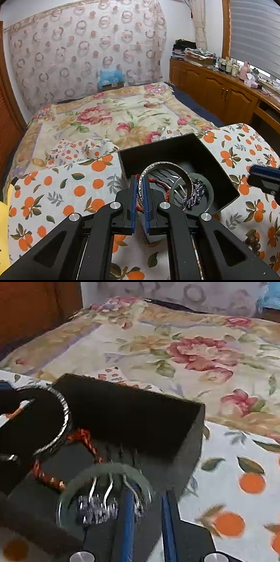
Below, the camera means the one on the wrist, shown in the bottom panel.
From this vantage point, how far off is the surface at <29, 538>? I need it in millimetres. A rough figure will do.
Answer:
The range from the camera to the surface at <29, 538> is 195 millimeters.
From this vantage point, how far off is the surface at <238, 425>? I need it in millimetres. A rough figure will do.
Answer:
The range from the camera to the surface at <238, 425> is 704 millimeters.
From this vantage point, how far off is the surface at <188, 346>? I need it in millimetres. A rough figure will do.
Answer:
The range from the camera to the surface at <188, 346> is 1086 millimeters.
From this vantage point, how far off is the surface at <189, 545>? I need it in millimetres. A rough figure will do.
Answer:
The range from the camera to the surface at <189, 545> is 89 millimeters.
From this vantage point, how far off is the surface at <111, 403>? I need it in millimetres. A rough figure will do.
Answer:
The range from the camera to the surface at <111, 403> is 254 millimeters.
